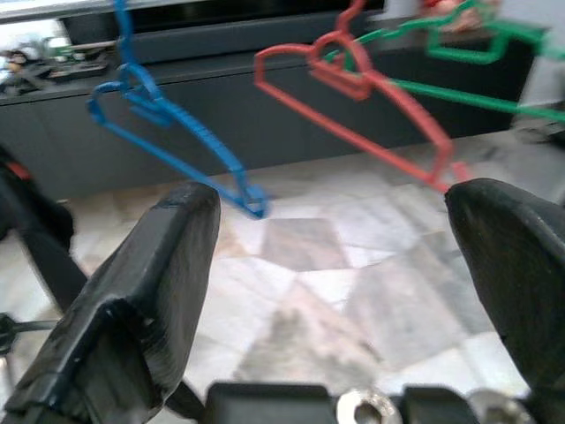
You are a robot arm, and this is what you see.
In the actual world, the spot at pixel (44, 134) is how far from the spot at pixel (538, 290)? approx 119.1 cm
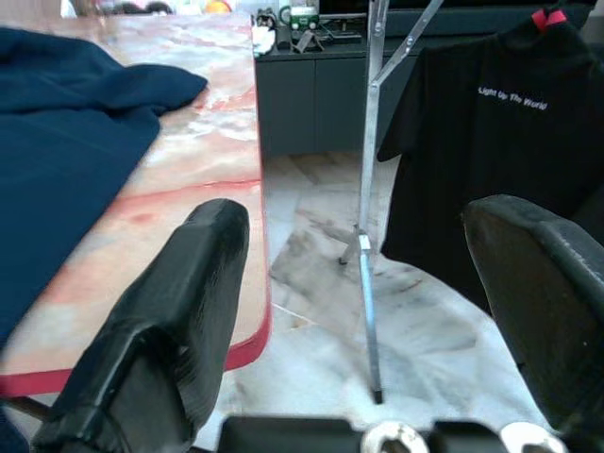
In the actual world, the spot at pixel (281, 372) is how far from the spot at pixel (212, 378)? approx 91.2 cm
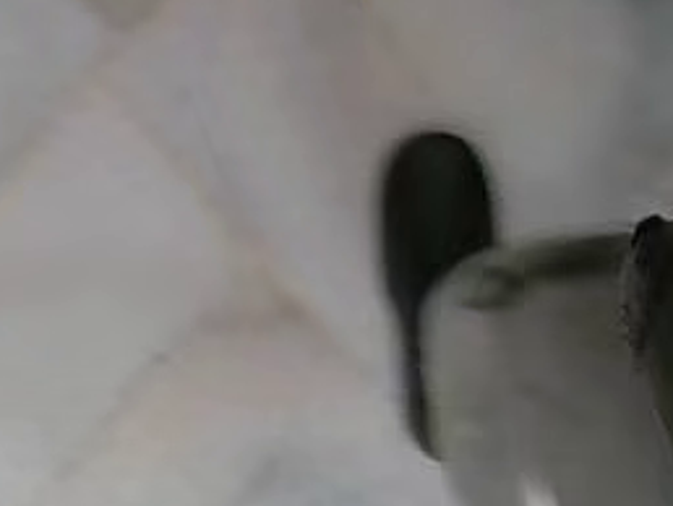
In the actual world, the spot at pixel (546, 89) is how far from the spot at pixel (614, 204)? approx 7.7 cm
